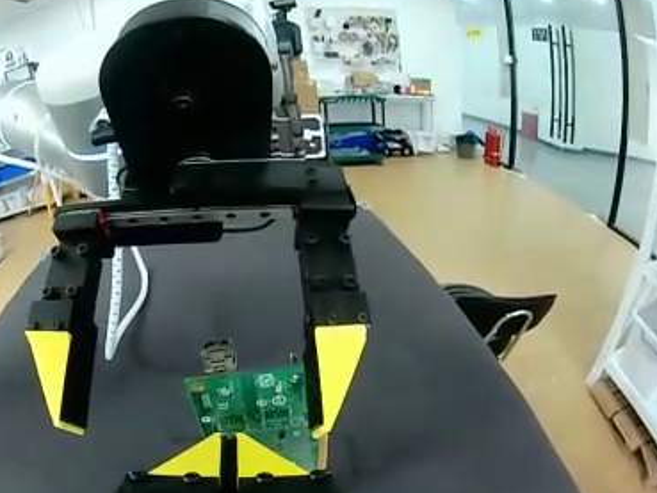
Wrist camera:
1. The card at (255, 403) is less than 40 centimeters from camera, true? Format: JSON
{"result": true}
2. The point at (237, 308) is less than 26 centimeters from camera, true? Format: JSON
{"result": false}
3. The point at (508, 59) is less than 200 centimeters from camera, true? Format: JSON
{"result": false}
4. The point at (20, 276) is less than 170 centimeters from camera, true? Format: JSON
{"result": false}
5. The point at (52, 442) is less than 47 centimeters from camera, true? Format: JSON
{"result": true}
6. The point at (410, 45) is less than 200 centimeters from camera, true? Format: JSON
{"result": false}
